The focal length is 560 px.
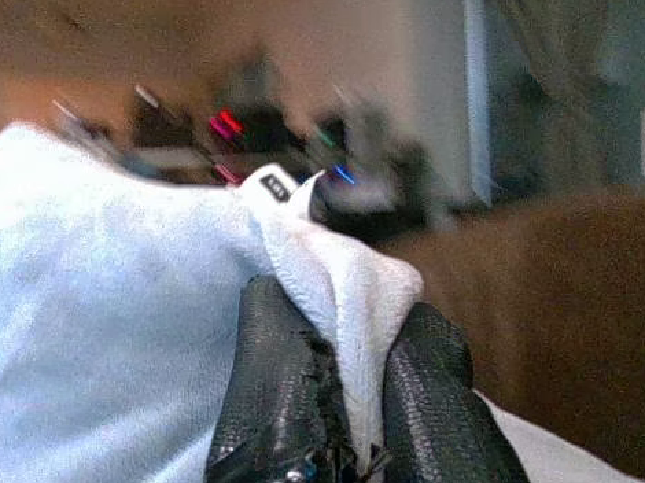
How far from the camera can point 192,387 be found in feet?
0.331

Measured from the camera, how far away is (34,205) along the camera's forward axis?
0.129 metres

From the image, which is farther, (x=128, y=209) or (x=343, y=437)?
(x=128, y=209)

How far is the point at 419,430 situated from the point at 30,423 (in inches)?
3.30

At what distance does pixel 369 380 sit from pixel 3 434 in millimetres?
84

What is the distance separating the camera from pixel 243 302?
0.276 feet

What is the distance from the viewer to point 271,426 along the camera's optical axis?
0.060m

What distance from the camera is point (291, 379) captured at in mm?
64

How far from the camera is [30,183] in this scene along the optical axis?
0.134 m

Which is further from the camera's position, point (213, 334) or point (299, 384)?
point (213, 334)

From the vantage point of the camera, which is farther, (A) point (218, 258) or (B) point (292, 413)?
(A) point (218, 258)

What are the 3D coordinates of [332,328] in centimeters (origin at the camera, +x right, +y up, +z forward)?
(0.1, -1.1, 7.3)

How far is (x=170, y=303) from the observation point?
0.346 feet

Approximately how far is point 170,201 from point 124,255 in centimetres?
1.5

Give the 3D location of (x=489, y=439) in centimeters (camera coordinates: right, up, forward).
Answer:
(1.8, -2.1, 6.0)

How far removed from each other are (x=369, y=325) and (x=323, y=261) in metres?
0.015

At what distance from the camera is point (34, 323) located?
0.376 feet

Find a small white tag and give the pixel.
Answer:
(279, 188)
